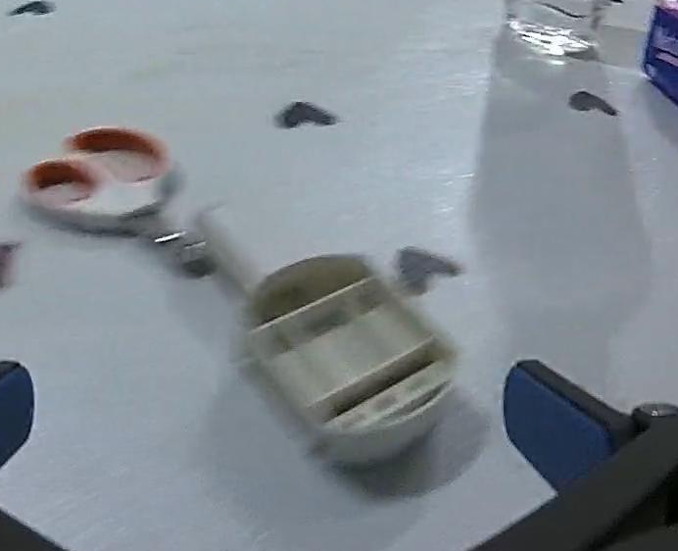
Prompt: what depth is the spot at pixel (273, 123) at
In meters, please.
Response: 0.335m from the camera.

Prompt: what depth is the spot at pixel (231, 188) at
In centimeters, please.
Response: It's 29.4cm away.

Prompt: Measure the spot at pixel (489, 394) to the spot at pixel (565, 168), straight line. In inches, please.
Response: Roughly 5.7in in a straight line.

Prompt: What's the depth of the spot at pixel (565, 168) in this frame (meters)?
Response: Roughly 0.325m.

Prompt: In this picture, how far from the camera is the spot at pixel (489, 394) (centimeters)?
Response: It's roughly 22.4cm from the lens.

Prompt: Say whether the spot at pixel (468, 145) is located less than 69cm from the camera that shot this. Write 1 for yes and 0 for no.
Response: 1

